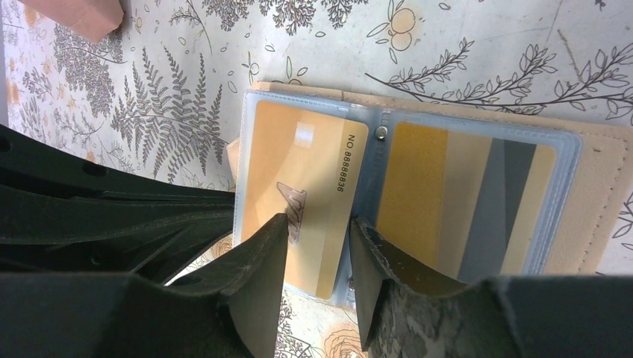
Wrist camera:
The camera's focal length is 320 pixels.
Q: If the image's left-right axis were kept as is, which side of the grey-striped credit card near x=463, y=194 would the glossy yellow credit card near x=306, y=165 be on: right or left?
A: left
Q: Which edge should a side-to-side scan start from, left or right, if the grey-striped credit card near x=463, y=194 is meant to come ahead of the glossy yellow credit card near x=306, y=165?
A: right
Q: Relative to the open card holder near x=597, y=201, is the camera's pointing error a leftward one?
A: yes
